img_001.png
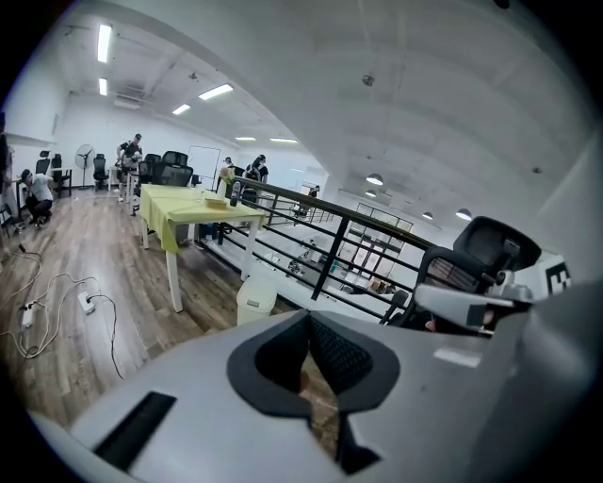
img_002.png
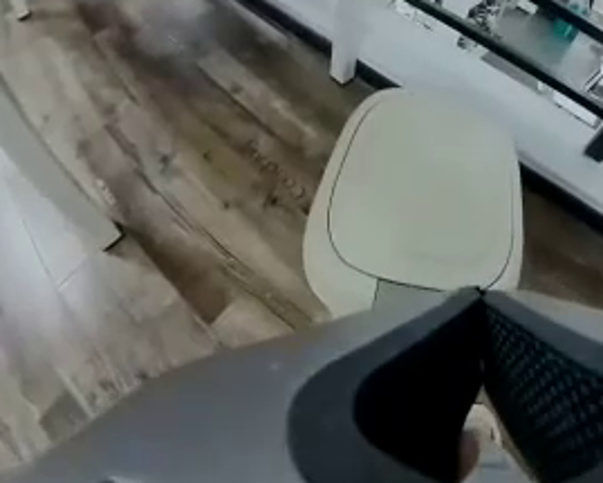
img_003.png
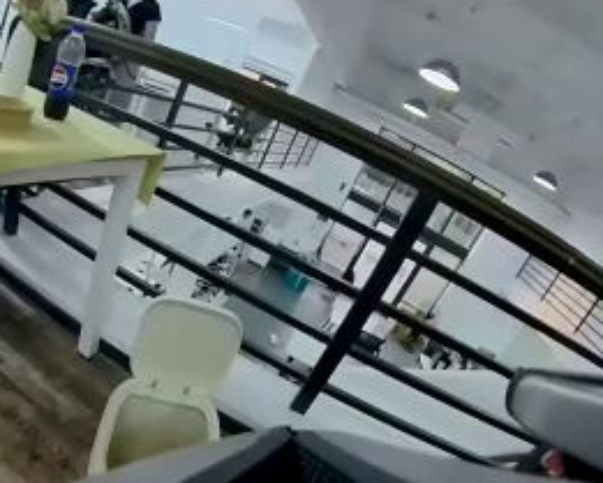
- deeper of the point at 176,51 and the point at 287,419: point at 287,419
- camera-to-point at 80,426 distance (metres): 0.8
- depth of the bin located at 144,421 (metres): 0.7
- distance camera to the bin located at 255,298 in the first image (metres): 0.8
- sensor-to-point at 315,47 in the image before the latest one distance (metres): 1.0
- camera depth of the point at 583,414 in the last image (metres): 0.1
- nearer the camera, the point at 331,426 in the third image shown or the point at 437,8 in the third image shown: point at 331,426 in the third image shown
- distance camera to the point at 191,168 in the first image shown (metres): 1.4
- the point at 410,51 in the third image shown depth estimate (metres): 4.9
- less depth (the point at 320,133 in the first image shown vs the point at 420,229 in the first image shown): point at 320,133 in the first image shown
